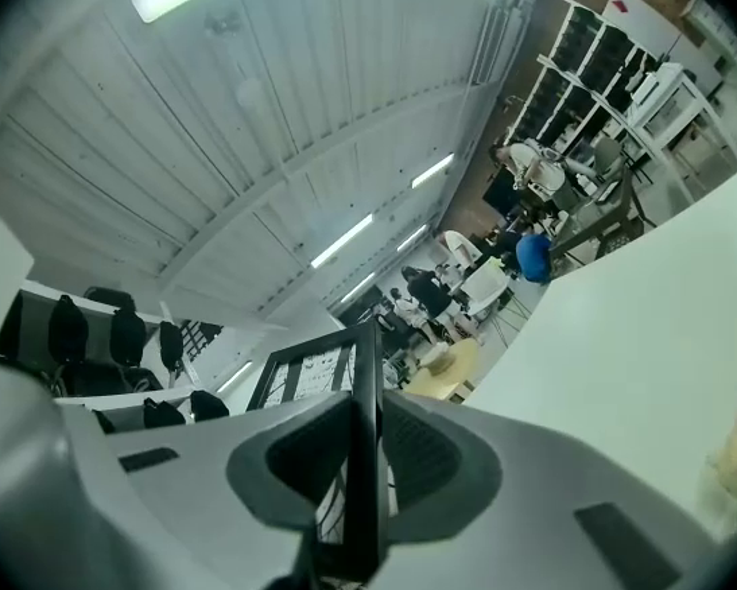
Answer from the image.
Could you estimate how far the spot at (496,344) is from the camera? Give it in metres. 2.3 meters
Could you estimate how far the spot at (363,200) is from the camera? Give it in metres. 3.3 meters
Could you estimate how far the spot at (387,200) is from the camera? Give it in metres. 3.9 meters
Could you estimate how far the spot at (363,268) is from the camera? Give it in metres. 4.9 meters
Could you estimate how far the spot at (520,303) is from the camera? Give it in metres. 2.5 meters
